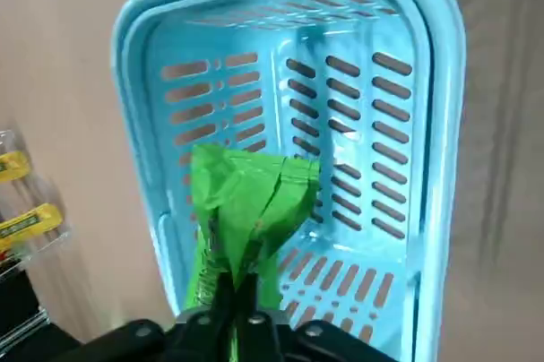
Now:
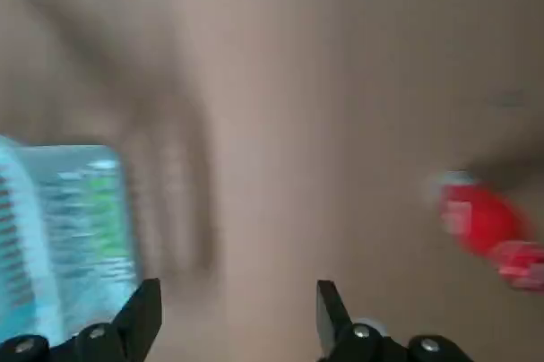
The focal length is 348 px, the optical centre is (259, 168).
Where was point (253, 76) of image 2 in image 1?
out of view
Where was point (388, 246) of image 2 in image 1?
out of view
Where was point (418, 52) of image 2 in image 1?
out of view
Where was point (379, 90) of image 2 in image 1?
out of view
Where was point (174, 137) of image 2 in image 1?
out of view
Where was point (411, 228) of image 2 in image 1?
out of view
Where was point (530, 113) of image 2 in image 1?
out of view
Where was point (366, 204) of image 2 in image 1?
out of view
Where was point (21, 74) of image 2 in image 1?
out of view
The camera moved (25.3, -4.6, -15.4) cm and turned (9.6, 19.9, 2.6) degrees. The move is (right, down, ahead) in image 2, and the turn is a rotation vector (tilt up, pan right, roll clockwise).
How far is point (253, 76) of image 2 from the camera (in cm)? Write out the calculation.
In image 1: out of view, so can't triangulate
Depth ≈ 42.3 cm
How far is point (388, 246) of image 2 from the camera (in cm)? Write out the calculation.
In image 1: out of view, so can't triangulate
Depth ≈ 42.8 cm
